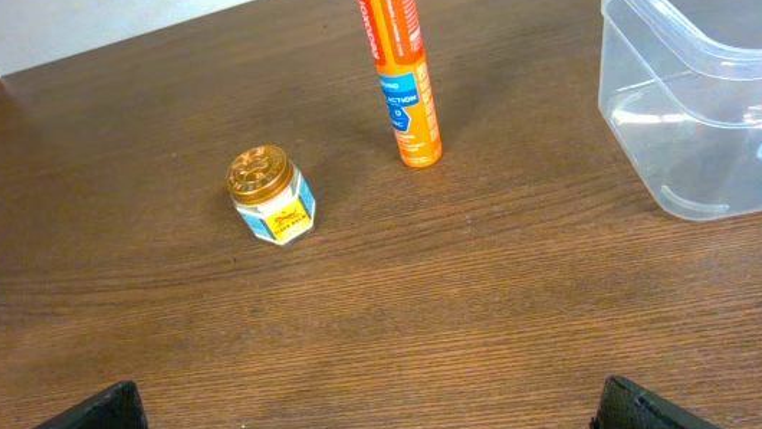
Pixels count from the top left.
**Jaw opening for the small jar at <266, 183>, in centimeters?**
That'd be about 4.2 cm.

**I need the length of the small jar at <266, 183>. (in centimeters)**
5.9 cm, roughly.

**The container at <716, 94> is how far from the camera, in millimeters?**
Approximately 175 mm.

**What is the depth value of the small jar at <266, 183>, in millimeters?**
It's roughly 261 mm from the lens.

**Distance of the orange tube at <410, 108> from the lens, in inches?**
Around 10.7 in.

